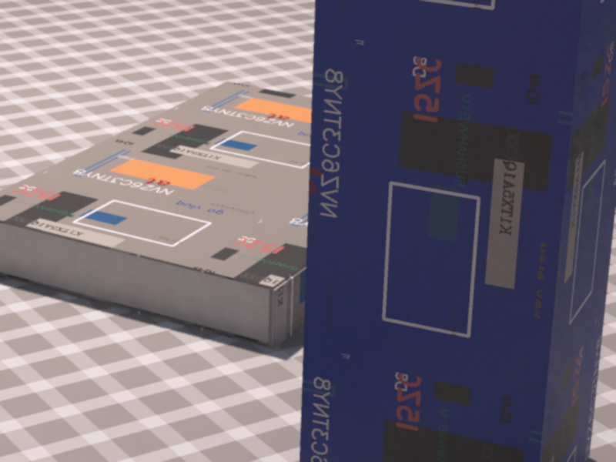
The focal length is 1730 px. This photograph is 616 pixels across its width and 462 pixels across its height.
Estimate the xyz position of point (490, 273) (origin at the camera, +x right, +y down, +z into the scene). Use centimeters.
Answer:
(4.8, 1.1, 45.3)

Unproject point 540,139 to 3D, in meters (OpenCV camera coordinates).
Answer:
(0.058, -0.023, 0.435)

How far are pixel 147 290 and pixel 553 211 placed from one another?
217mm

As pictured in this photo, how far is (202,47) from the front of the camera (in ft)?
3.095

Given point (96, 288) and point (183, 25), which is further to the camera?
point (183, 25)

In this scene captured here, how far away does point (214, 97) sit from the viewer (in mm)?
785

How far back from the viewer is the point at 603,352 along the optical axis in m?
0.604

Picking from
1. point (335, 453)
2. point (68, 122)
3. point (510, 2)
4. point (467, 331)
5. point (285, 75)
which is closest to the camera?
point (510, 2)

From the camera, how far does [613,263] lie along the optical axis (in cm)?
67.8

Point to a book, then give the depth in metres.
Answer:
(178, 217), 0.646 metres

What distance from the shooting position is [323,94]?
1.490 feet

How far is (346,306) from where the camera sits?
47.3cm

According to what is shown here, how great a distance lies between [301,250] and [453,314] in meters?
0.165

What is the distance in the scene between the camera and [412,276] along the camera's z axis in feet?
1.516

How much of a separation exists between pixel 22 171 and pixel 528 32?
0.374 metres

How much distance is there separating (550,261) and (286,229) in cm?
20.7

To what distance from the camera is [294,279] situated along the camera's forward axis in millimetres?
602

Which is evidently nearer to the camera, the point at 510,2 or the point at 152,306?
the point at 510,2
